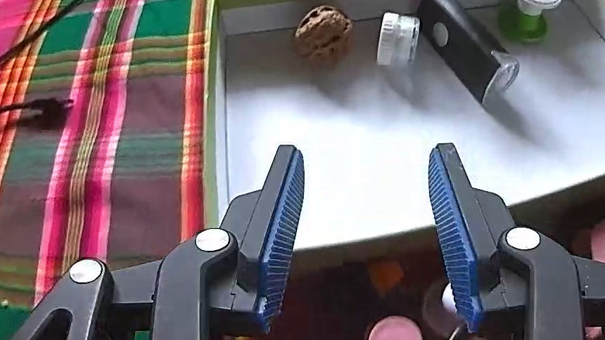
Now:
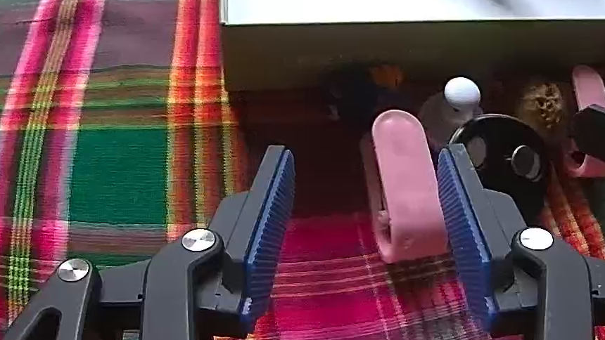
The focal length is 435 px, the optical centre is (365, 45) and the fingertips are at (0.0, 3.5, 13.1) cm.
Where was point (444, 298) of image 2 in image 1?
out of view
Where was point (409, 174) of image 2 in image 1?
out of view
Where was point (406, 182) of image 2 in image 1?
out of view
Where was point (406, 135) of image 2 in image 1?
out of view
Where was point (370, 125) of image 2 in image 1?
[367, 336]
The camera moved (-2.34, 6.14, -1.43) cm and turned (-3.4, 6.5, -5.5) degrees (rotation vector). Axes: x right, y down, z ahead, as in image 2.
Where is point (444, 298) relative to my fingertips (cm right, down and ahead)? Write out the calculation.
Match in image 1: out of view, so can't triangulate
Depth ≈ 12.2 cm
Right of the camera ≈ 2.6 cm
Down from the camera ≈ 8.2 cm
From the fingertips = (right, down, depth) - fingertips = (2.6, 8.2, 12.2) - (0.0, 3.5, 13.1) = (2.6, 4.7, -0.9) cm
Between the fingers? no
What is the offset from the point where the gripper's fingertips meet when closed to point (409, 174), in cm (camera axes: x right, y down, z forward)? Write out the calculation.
Match in image 1: out of view, so can't triangulate
Depth ≈ 12.7 cm
Right of the camera = (x - centre x) · depth / focal length = (409 - 365) · 12.7 / 435 = 1.3 cm
Down from the camera = (y - centre y) · depth / focal length = (174 - 45) · 12.7 / 435 = 3.8 cm
From the fingertips = (right, down, depth) - fingertips = (1.3, 3.8, 12.7) - (0.0, 3.5, 13.1) = (1.3, 0.3, -0.4) cm
Between the fingers? yes
